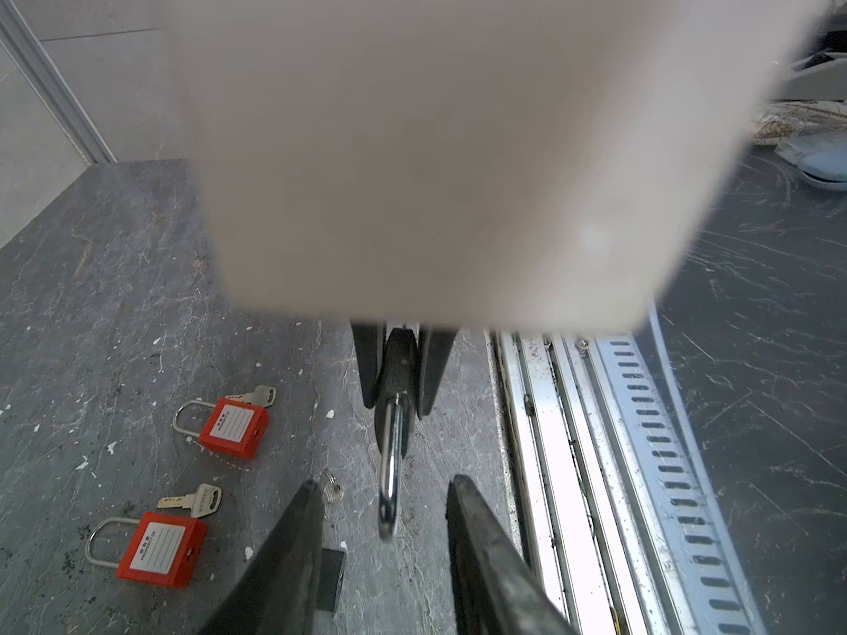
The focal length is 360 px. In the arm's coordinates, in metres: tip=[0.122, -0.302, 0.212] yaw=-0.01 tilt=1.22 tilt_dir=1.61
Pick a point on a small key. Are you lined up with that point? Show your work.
Small key: at (203, 501)
Where the gripper would land if lowered straight down: (381, 506)
Offset right in the image: about -0.172 m
Offset up in the image: about 0.061 m
Image right, in the arm's axes = (cos(yaw), sin(yaw)) = (cos(-0.01), sin(-0.01)) = (1.000, -0.010)
Image up, in the arm's axes = (-sin(yaw), cos(yaw)) = (0.010, 1.000)
Move = offset right * image right + offset up * image up = -0.172 * (1.000, -0.010) + 0.061 * (0.010, 1.000) = (-0.171, 0.063) m
New position = tip + move = (0.122, -0.302) + (-0.171, 0.063) = (-0.049, -0.239) m
Length of the move = sqrt((-0.171)^2 + 0.063^2) = 0.182 m
Lined up (within 0.02 m)? 0.182 >= 0.02, so no
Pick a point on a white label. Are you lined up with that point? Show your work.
White label: at (161, 541)
Where the gripper would land if lowered straight down: (381, 506)
Offset right in the image: about -0.183 m
Offset up in the image: about 0.032 m (as if seen from straight overhead; perspective puts the point's pixel below the landing spot)
Image right, in the arm's axes = (cos(yaw), sin(yaw)) = (cos(-0.01), sin(-0.01)) = (1.000, -0.010)
Image up, in the arm's axes = (-sin(yaw), cos(yaw)) = (0.010, 1.000)
Move = offset right * image right + offset up * image up = -0.183 * (1.000, -0.010) + 0.032 * (0.010, 1.000) = (-0.183, 0.034) m
New position = tip + move = (0.122, -0.302) + (-0.183, 0.034) = (-0.061, -0.268) m
Length of the move = sqrt((-0.183)^2 + 0.034^2) = 0.186 m
Lined up (within 0.02 m)? 0.186 >= 0.02, so no
